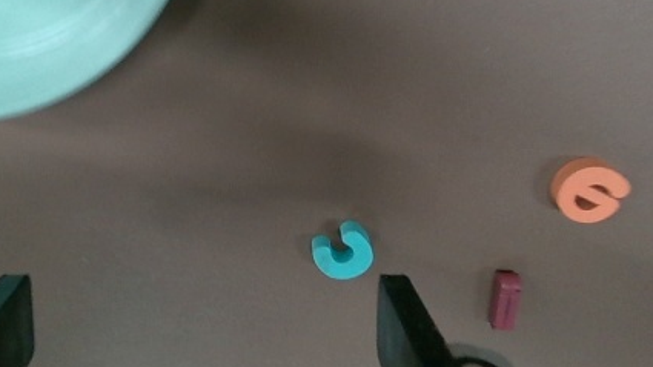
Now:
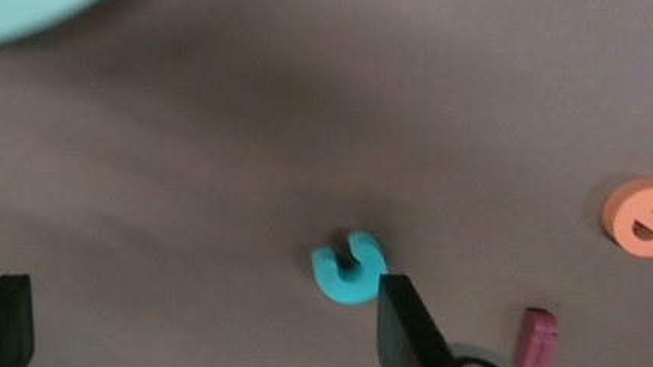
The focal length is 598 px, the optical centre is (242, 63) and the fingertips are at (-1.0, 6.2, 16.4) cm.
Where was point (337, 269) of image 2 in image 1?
[331, 253]
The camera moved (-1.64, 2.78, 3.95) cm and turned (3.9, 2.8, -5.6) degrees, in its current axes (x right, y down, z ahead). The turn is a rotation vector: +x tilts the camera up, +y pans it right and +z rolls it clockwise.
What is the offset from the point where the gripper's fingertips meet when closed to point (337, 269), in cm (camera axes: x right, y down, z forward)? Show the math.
Match in image 1: (331, 253)
Lens distortion: small
With the camera's turn undone = (331, 253) rotated by (-3.9, -2.8, 5.6) degrees = (282, 304)
Parallax in x = 282 - 337 = -55 px
Pixels from centre = 282 - 242 = 40 px
Depth = (focal length * move right - pixels from centre * move ahead) / parallax = (598 * (-1.64) - 40 * 3.95) / (-55) = (-980.72 - 158) / (-55) = -1138.72 / (-55) = 20.7 cm
Right of the camera = (x - centre x) * depth / focal length = (337 - 242) * 20.7 / 598 = 3.3 cm
Down from the camera = (y - centre y) * depth / focal length = (269 - 63) * 20.7 / 598 = 7.1 cm
From the fingertips = (right, down, depth) - fingertips = (3.3, 7.1, 20.7) - (-1.0, 6.2, 16.4) = (4.3, 0.9, 4.3) cm
Between the fingers? no
